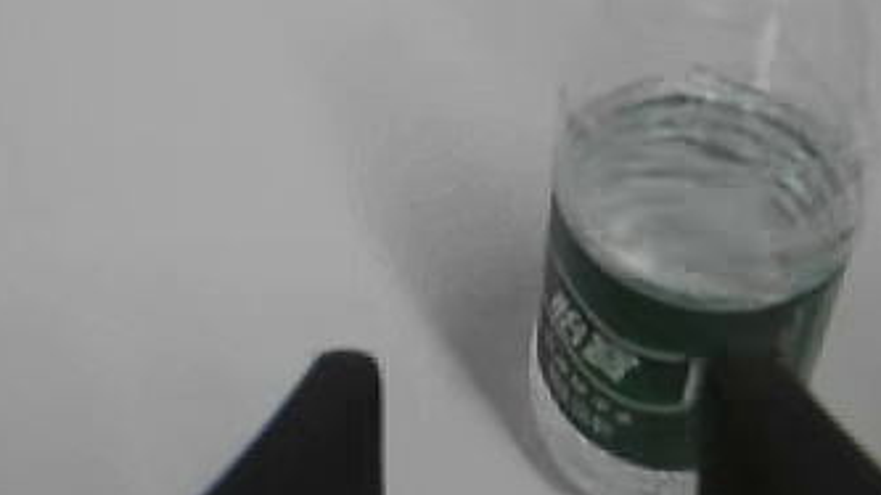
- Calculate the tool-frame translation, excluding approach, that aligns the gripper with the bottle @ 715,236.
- 1.3 inches to the right, 1.4 inches down
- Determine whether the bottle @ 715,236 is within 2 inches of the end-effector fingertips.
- nope
